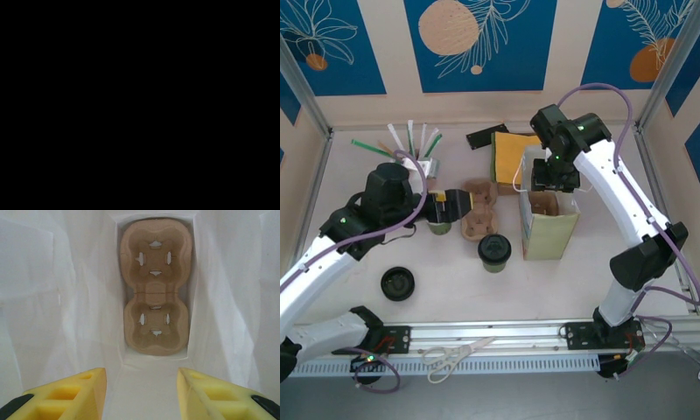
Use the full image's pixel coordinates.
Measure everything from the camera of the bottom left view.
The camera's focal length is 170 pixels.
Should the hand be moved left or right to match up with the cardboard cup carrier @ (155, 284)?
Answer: right
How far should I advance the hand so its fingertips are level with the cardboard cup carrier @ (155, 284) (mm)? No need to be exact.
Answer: About 197 mm, forward only.
